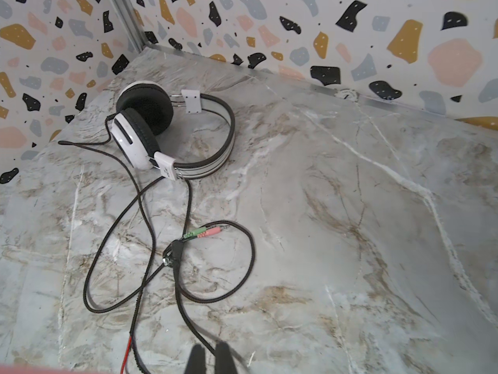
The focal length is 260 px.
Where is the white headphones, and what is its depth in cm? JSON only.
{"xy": [142, 146], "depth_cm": 41.6}
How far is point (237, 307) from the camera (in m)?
0.329
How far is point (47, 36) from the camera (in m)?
0.599
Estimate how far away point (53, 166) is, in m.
0.573
